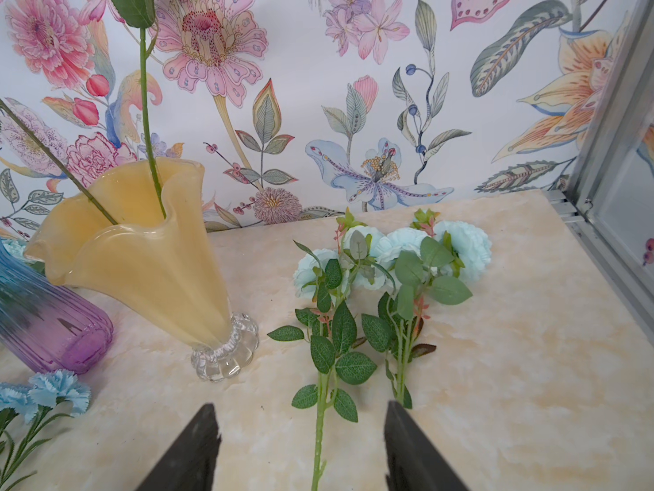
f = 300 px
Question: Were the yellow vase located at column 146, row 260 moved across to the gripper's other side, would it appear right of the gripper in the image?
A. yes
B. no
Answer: A. yes

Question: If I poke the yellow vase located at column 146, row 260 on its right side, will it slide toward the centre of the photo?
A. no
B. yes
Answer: A. no

